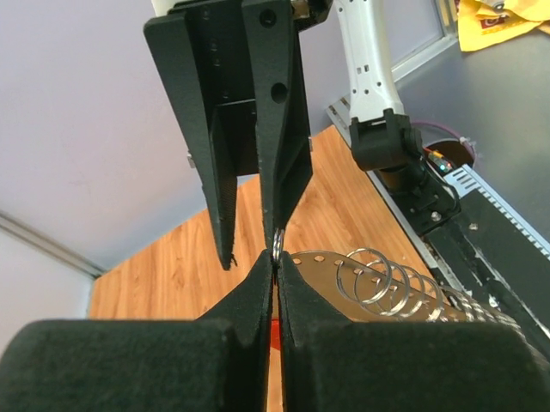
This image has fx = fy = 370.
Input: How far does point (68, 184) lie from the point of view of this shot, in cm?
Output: about 81.8 centimetres
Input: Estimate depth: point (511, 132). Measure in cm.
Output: about 54.5 centimetres
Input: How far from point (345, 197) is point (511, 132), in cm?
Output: about 26.7 centimetres
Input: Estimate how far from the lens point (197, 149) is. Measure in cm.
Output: about 18.1 centimetres
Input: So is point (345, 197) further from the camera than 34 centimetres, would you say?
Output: yes
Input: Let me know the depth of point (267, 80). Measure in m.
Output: about 0.174 metres
